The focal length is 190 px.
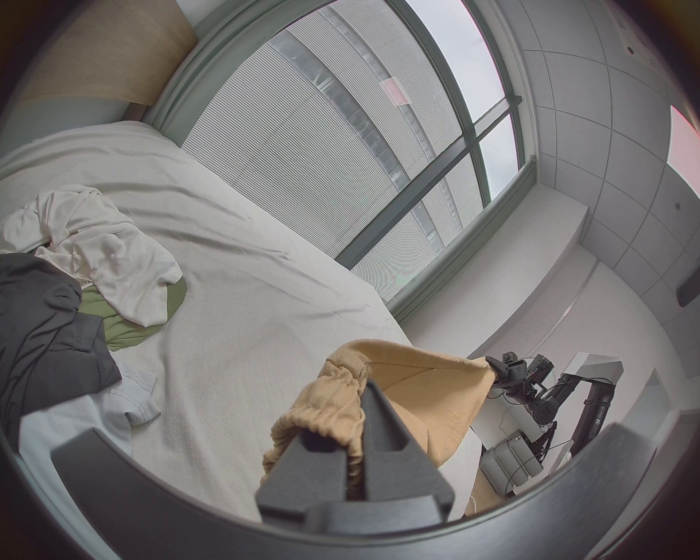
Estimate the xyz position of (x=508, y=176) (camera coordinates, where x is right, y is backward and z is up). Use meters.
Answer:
(1.776, -1.561, 1.170)

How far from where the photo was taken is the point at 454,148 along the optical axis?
1.26 m

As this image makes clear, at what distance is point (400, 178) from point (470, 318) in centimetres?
152.0

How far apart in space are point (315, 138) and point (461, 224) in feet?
5.27

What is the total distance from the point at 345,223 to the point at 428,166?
2.783ft

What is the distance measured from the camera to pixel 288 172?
3.338ft

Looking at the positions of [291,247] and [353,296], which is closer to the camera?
[291,247]

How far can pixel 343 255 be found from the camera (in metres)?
1.54

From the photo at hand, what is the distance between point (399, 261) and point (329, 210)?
81.6 cm

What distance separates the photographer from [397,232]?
1529 millimetres

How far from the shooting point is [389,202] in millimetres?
1440

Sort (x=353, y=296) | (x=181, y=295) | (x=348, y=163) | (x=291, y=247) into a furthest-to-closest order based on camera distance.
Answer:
1. (x=348, y=163)
2. (x=353, y=296)
3. (x=291, y=247)
4. (x=181, y=295)

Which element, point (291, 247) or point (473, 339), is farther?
point (473, 339)

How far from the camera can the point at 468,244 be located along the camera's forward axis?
5.834 feet

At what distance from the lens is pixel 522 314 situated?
70.41 inches

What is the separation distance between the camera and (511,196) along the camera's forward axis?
5.324 ft

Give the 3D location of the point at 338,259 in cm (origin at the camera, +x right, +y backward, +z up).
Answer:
(-9.6, -155.6, 17.5)

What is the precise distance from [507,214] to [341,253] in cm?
202.1

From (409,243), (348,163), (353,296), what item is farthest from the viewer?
(409,243)

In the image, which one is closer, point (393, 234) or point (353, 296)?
point (353, 296)

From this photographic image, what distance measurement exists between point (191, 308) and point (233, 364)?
11.7 cm

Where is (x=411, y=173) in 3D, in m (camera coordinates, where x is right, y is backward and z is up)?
(0.492, -1.348, 0.857)

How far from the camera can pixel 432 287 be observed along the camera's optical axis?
6.383ft
